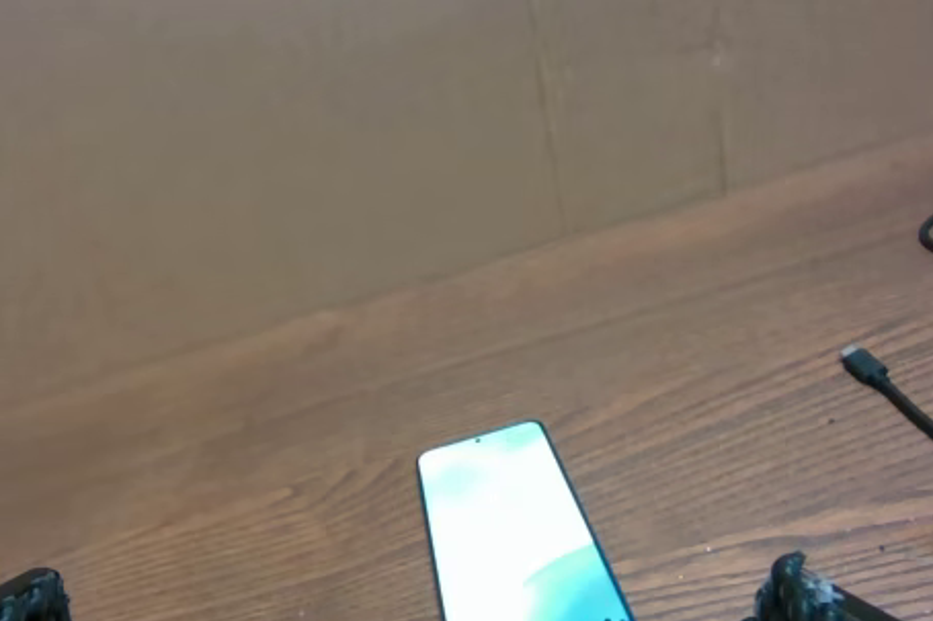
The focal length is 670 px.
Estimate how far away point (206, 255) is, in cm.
60.1
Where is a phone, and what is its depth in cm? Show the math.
Location: (523, 558)
Endpoints: (435, 581), (596, 540)
Span in pixels = √((596 - 435)² + (581 - 540)²) = 166 px
Physical span ≈ 7.4 cm
Distance = focal length · physical span / span in pixels = 670 · 7.4 / 166 = 29.9 cm
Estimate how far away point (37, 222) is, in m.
0.578
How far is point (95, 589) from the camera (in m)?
0.382
